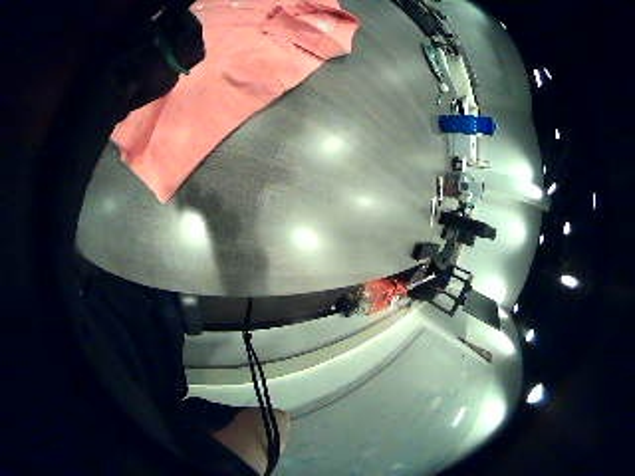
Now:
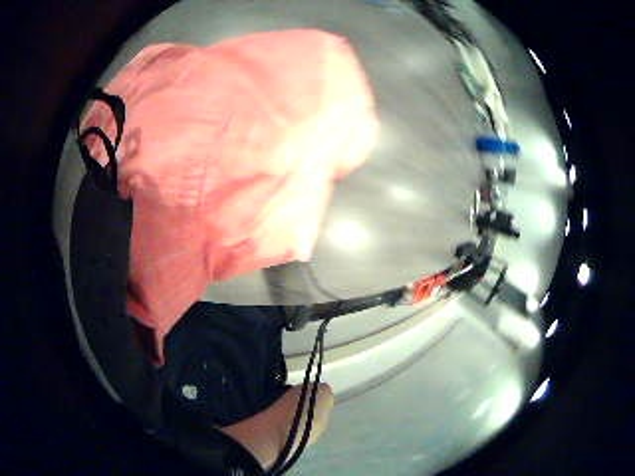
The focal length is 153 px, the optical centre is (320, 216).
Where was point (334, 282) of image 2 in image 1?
[172, 259]
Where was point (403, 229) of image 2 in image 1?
[306, 190]
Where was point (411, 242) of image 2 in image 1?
[328, 220]
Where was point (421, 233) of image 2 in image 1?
[348, 207]
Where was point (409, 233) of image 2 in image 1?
[321, 201]
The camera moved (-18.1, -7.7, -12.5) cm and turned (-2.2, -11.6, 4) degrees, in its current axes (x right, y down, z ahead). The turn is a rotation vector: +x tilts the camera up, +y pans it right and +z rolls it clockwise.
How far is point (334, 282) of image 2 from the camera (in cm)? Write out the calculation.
Same point in image 1: (172, 259)
Lens distortion: too large to triangulate
Depth ≈ 30.2 cm
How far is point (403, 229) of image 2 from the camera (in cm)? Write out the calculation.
Same point in image 1: (306, 190)
Lens distortion: too large to triangulate
Depth ≈ 34.5 cm
